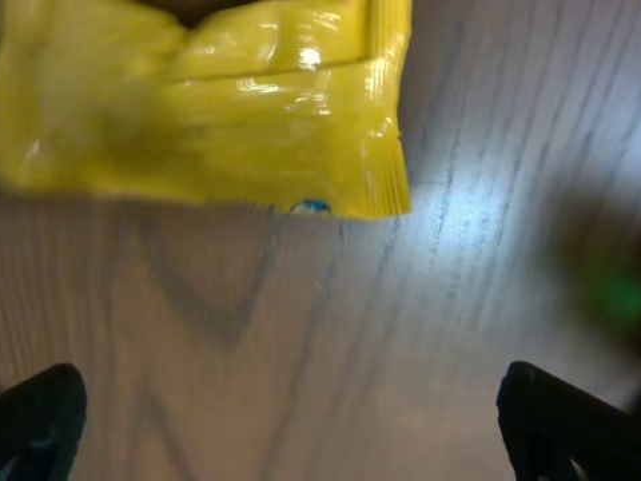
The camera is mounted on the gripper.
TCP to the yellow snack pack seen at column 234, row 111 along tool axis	3.6 cm.
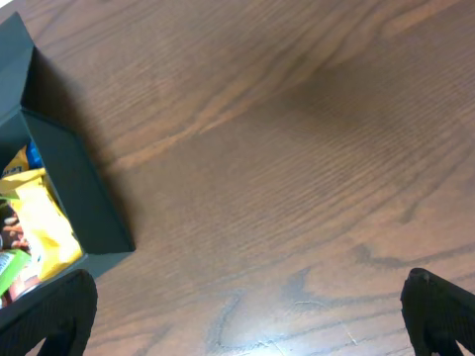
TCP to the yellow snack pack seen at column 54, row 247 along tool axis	17.7 cm.
